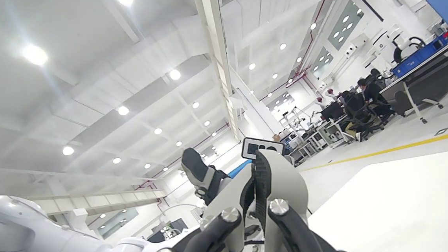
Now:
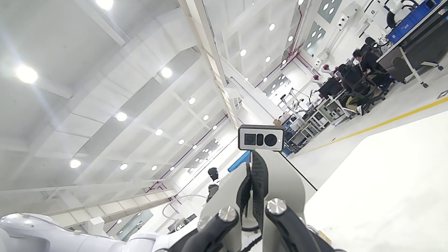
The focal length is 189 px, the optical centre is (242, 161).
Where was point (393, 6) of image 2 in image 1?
[401, 43]
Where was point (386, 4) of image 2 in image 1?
[394, 40]
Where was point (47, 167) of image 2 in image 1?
[39, 150]
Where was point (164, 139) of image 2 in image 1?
[162, 139]
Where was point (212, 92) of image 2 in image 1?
[216, 100]
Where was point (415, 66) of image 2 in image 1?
[416, 101]
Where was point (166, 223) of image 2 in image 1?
[150, 224]
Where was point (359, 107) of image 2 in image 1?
[358, 133]
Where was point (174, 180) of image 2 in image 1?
[166, 181]
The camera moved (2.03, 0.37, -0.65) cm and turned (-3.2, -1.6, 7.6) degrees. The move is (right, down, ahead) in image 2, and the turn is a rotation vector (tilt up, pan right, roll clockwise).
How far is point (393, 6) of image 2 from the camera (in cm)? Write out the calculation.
Same point in image 1: (401, 43)
Lens distortion: too large to triangulate
Depth ≈ 280.3 cm
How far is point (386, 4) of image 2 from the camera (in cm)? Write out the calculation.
Same point in image 1: (394, 40)
Lens distortion: too large to triangulate
Depth ≈ 291.4 cm
